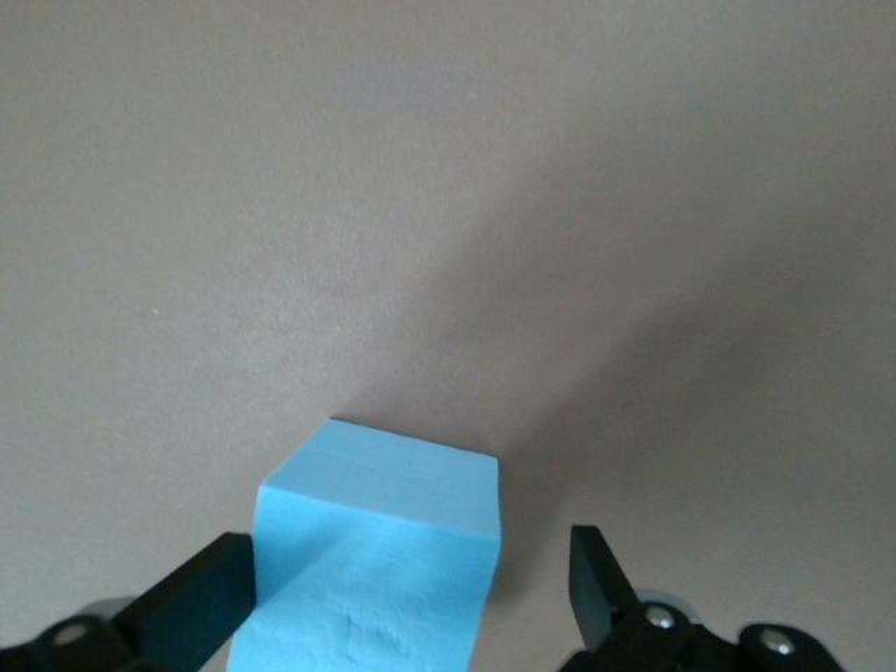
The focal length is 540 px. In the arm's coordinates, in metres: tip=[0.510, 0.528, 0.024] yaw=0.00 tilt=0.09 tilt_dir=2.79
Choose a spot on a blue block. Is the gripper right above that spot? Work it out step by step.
Blue block: at (378, 528)
Going straight down, the gripper lands at: (415, 535)
Offset right in the image ≈ -0.005 m
Offset up in the image ≈ 0.014 m
Image right, in the arm's axes = (cos(yaw), sin(yaw)) = (cos(0.00), sin(0.00)) = (1.000, 0.000)
Image up, in the arm's axes = (-sin(yaw), cos(yaw)) = (0.000, 1.000)
Move = offset right · image right + offset up · image up = -0.005 · (1.000, 0.000) + 0.014 · (0.000, 1.000) = (-0.005, 0.014) m
Target = tip + move = (0.510, 0.528) + (-0.005, 0.014) = (0.505, 0.542) m
Distance to move = √((-0.005)² + 0.014²) = 0.015 m
Lined up (within 0.02 m)? 0.015 < 0.02, so yes
